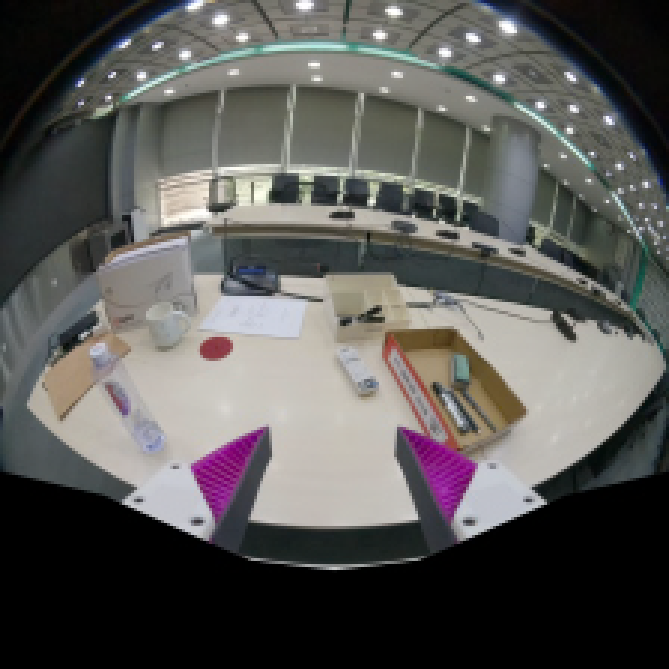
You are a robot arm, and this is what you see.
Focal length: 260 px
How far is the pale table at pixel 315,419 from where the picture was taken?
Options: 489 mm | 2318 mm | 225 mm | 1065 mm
489 mm
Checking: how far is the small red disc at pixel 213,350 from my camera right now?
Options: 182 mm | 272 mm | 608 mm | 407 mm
608 mm
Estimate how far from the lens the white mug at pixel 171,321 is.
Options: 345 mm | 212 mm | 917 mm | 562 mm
562 mm
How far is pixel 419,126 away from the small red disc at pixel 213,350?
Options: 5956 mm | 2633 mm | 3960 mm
5956 mm
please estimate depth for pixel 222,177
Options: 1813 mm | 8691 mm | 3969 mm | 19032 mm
3969 mm
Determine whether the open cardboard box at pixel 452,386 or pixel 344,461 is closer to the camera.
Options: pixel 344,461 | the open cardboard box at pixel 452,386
pixel 344,461
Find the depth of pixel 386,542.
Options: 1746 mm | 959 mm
959 mm
